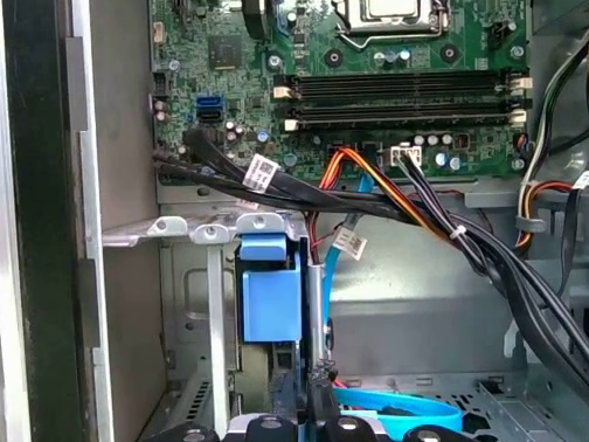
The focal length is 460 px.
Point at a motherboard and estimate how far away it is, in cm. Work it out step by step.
Location: (310, 40)
Opposite edges: (152, 52), (526, 52)
Size in pixels = 526 − 152 = 374 px
Actual size ≈ 24.3 cm
Depth = focal length × actual size / size in pixels = 460 × 24.3 / 374 = 29.9 cm
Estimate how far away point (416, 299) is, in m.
0.326
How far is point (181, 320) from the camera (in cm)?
32.6
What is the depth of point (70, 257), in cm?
15.4
